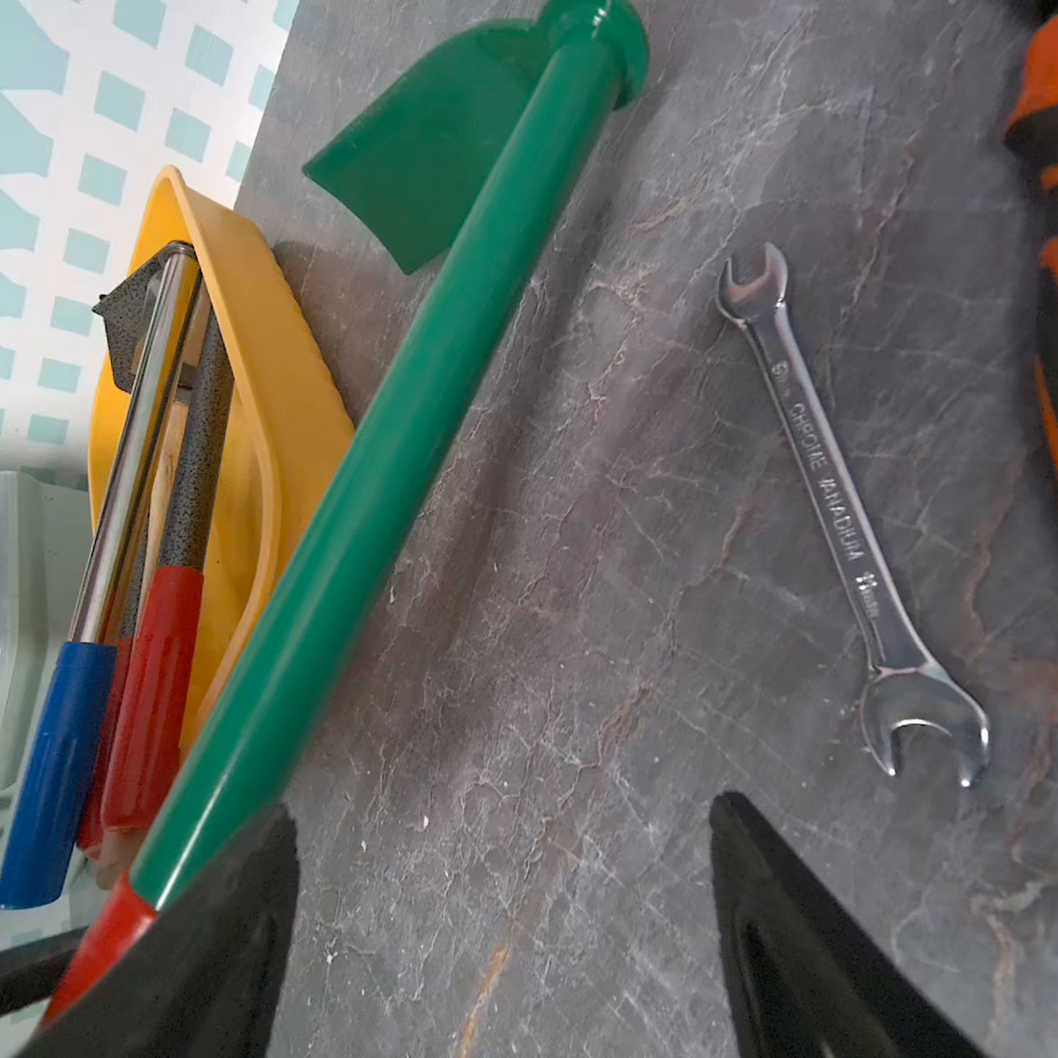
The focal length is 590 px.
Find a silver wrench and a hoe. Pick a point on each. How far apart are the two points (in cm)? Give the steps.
Silver wrench: at (846, 523), depth ≈ 14.9 cm
Hoe: at (398, 439), depth ≈ 14.4 cm
Difference in the image plane ≈ 11.4 cm
Depth difference = 14.9 - 14.4 = 0.5 cm
Total distance = sqrt(difference in the image plane^2 + depth difference^2) = sqrt(11.4^2 + 0.5^2) = 11.4 cm
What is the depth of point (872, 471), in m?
0.15
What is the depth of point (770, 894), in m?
0.07
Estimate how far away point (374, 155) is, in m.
0.25
